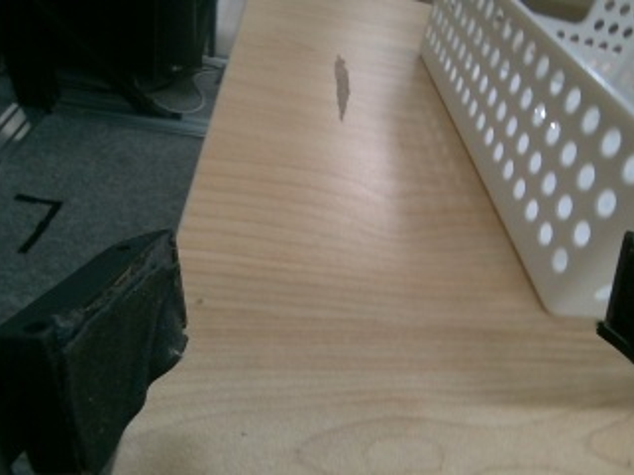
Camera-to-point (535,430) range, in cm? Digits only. 13.7
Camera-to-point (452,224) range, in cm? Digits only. 20.5
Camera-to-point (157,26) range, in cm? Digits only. 127.2
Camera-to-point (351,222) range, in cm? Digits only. 19.3
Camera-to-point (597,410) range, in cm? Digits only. 14.6
